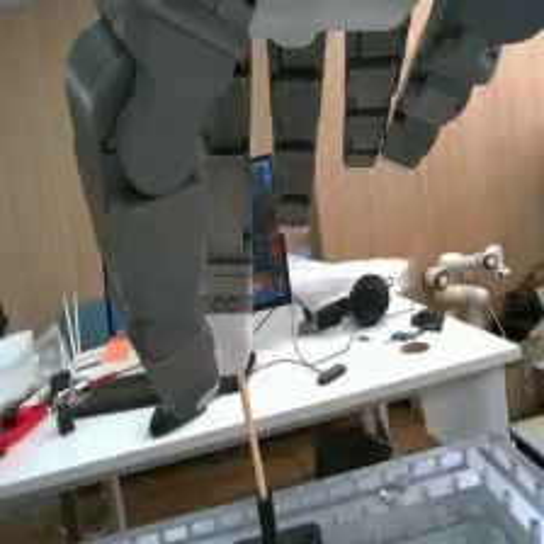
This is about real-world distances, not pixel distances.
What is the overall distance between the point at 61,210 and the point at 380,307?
2.622m

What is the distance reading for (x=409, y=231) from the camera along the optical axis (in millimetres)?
2504

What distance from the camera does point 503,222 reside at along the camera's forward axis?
8.511 ft

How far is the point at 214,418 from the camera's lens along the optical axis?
601mm

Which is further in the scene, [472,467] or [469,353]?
[469,353]

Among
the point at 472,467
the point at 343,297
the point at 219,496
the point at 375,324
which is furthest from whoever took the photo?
the point at 219,496

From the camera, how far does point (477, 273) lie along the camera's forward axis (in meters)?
2.586

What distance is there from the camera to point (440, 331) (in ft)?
2.401

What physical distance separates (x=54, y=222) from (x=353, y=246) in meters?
2.312

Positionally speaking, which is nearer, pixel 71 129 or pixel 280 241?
pixel 280 241

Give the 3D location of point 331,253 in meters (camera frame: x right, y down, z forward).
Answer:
(0.411, -0.093, 2.456)

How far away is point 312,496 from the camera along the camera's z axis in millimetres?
284

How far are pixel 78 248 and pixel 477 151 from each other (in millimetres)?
3166

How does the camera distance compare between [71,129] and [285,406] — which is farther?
[71,129]

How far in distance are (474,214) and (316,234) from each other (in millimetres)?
1233

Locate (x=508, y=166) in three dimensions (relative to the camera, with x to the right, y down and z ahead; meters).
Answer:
(1.827, -0.616, 2.583)

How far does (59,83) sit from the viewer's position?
2.476 metres

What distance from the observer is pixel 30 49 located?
2462mm

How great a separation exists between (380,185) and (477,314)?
95.0 cm

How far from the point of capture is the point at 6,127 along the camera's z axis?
248.6cm

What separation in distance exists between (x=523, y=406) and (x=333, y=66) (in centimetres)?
204.3

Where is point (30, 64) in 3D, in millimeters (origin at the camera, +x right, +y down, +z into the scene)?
(-1831, -1161, 2465)

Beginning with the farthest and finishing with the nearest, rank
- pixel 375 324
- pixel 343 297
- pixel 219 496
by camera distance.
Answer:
pixel 219 496 → pixel 343 297 → pixel 375 324
